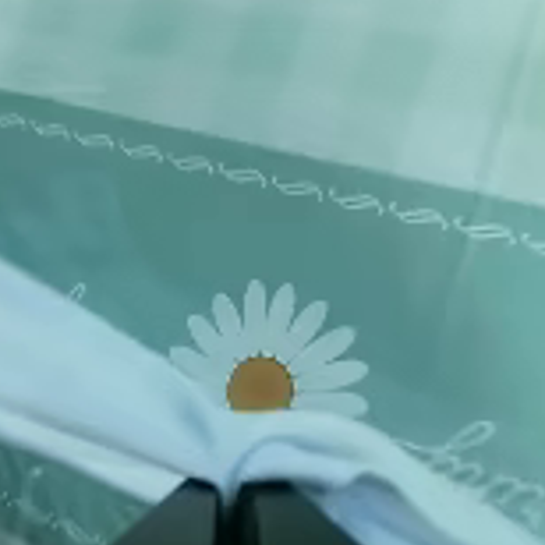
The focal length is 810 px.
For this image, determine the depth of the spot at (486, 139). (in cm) Close to 44.1 cm.
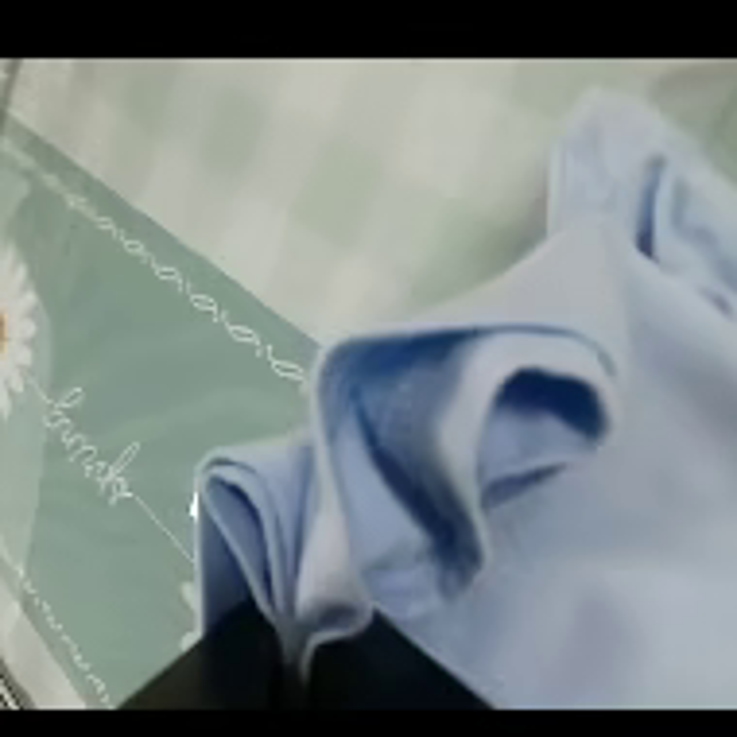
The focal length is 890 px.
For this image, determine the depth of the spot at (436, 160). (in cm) Close to 36.1 cm.
